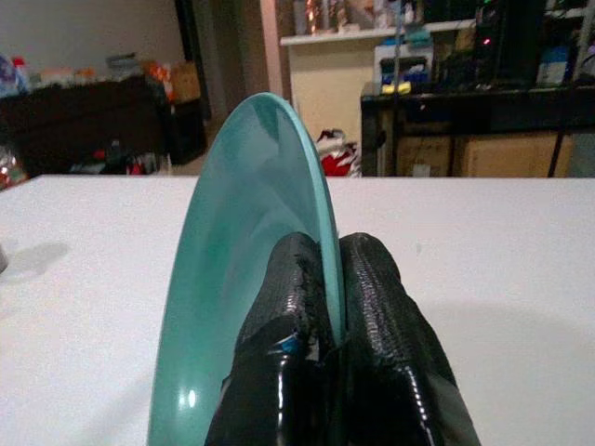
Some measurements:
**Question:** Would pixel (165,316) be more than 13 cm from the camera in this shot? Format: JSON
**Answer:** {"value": true}

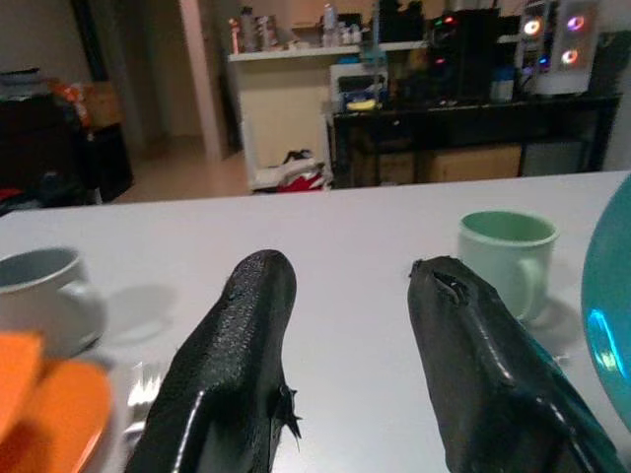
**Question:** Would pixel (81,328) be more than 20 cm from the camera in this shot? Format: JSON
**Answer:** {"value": true}

